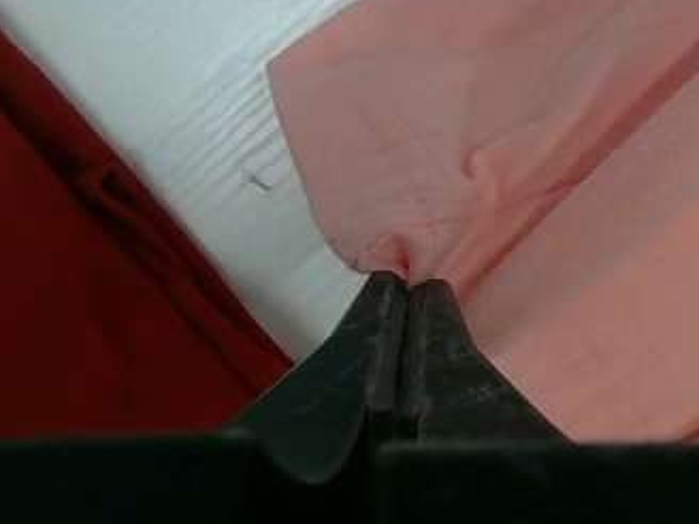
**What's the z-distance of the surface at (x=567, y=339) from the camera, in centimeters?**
about 23 cm

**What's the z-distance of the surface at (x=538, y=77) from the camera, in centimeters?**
about 21 cm

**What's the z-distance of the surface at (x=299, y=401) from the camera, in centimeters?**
about 9 cm

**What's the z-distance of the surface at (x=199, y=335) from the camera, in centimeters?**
about 23 cm

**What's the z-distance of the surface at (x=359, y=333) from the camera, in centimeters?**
about 11 cm

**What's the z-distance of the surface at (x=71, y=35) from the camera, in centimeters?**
about 22 cm

